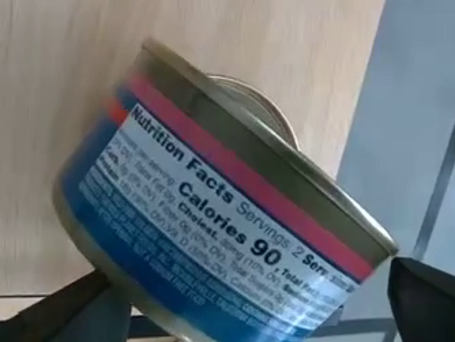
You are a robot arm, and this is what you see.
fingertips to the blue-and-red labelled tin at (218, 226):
2.7 cm
